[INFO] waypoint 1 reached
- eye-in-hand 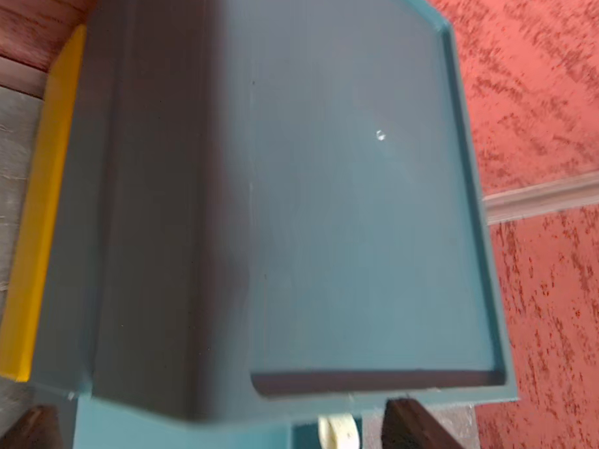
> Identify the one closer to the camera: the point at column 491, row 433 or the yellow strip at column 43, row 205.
yellow strip at column 43, row 205
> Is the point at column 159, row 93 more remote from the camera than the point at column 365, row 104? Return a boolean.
false
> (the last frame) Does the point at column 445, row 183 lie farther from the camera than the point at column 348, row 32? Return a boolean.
true
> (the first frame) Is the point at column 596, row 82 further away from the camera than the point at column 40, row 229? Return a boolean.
true
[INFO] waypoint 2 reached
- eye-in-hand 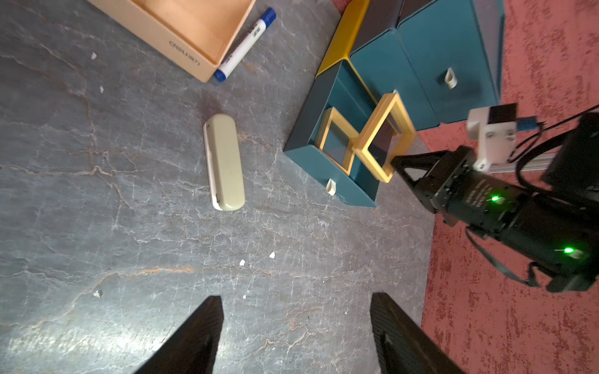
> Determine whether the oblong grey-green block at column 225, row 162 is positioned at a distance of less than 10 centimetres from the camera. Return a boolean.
false
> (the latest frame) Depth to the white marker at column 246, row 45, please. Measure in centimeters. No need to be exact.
29
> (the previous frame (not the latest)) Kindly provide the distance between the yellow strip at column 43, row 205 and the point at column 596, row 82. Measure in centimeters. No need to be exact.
46
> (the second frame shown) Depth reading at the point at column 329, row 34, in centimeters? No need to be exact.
42
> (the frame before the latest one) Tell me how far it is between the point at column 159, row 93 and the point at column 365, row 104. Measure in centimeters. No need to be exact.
9
